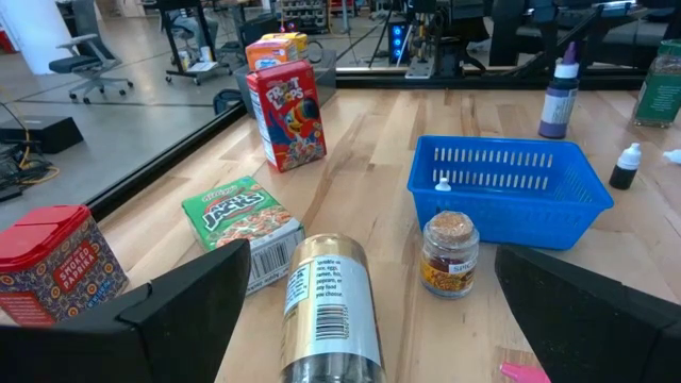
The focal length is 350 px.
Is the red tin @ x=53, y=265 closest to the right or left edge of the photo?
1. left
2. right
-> 1
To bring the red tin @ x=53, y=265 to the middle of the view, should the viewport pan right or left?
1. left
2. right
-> 1
